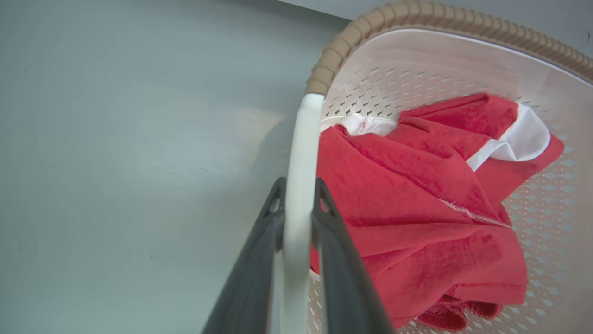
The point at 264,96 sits 22.1 centimeters from the camera.
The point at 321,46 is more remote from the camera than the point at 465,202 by 6.3 centimeters.
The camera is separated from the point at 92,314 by 18.6 centimeters.
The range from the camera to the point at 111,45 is 18.1 centimeters.
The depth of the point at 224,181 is 21.3 centimeters.
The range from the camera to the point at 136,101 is 18.9 centimeters.
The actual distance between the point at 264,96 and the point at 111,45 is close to 13.2 centimeters.
